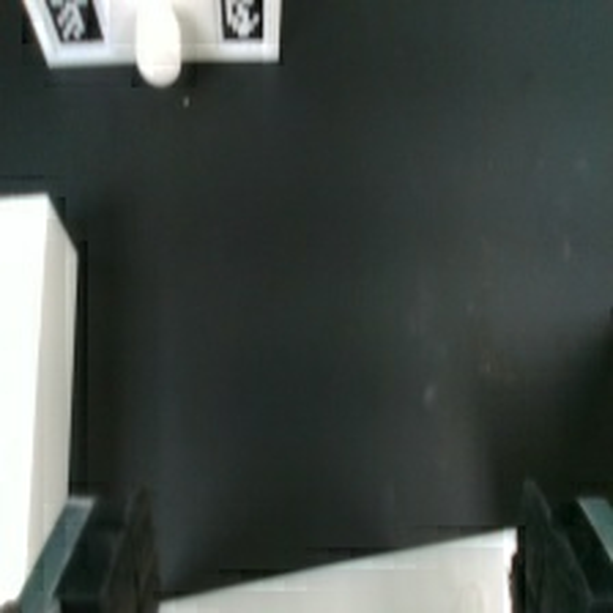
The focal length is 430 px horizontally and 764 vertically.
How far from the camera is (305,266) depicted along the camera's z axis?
0.202 meters

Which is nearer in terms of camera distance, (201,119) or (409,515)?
(409,515)

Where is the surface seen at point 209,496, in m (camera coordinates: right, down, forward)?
(-0.041, 0.045, 0.175)

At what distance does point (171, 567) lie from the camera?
0.168 meters

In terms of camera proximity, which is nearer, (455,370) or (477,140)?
(455,370)

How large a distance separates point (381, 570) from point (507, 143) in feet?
0.588

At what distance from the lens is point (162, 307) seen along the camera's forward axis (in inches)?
7.48

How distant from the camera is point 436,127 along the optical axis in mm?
227

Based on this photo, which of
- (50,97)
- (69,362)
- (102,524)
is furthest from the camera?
(50,97)

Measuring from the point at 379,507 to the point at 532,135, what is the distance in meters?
0.143

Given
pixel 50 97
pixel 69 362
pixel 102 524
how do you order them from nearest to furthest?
1. pixel 102 524
2. pixel 69 362
3. pixel 50 97

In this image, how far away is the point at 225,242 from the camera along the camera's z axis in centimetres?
20.0

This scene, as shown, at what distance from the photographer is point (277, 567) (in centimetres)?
17.3

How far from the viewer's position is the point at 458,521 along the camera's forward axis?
0.606 feet

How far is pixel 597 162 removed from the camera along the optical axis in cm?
23.4

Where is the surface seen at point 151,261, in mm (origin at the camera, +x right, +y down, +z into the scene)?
(-71, -10, 194)

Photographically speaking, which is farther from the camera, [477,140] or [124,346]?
[477,140]

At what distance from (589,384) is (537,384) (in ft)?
0.087

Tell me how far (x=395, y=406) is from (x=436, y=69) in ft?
0.361

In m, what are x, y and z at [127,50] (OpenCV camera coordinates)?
(-0.089, -0.068, 0.210)

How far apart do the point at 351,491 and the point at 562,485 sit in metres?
0.095

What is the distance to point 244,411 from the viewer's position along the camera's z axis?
184 mm

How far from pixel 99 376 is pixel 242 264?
6.5 cm
